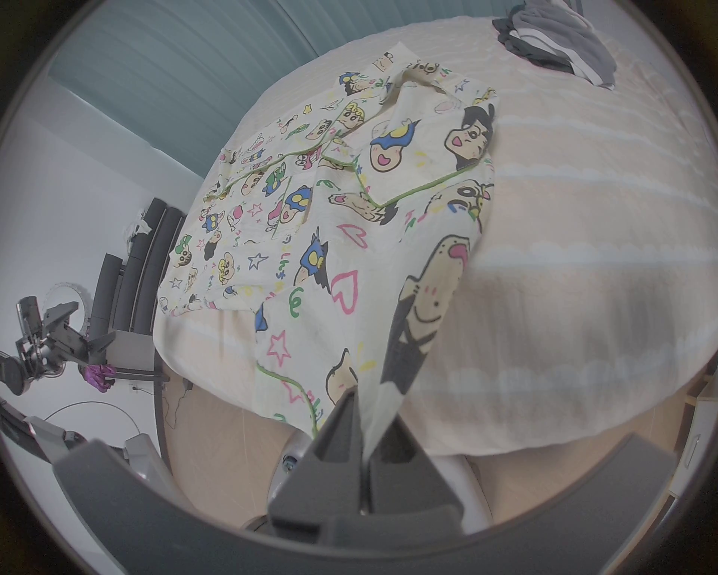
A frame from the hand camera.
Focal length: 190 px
**Question:** Kindly provide the distance between the point at x=406, y=115 and the point at x=511, y=397. Measure in metres. Return JSON.
**Answer:** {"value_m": 0.268}

**Question:** The point at x=223, y=178 and the point at x=430, y=382: which one is nearer to the camera? Return JSON.
**Answer:** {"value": "point at x=430, y=382"}

**Question:** camera to the point at x=406, y=115 longer than camera to the point at x=511, y=397? Return JSON.
**Answer:** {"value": true}

**Question:** How far from the camera would you say the point at x=478, y=284 is in metres? Return JSON.
**Answer:** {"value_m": 0.108}

**Question:** need distance the point at x=430, y=382 to the point at x=301, y=242
Measure in metres. Return JSON.
**Answer:** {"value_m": 0.173}

**Question:** Would the point at x=301, y=242 be more than 0.39 m from the camera in this shot? Return JSON.
**Answer:** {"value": false}

**Question:** quick q: the point at x=233, y=321 under 0.4 m from the cam? Return JSON.
**Answer:** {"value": true}

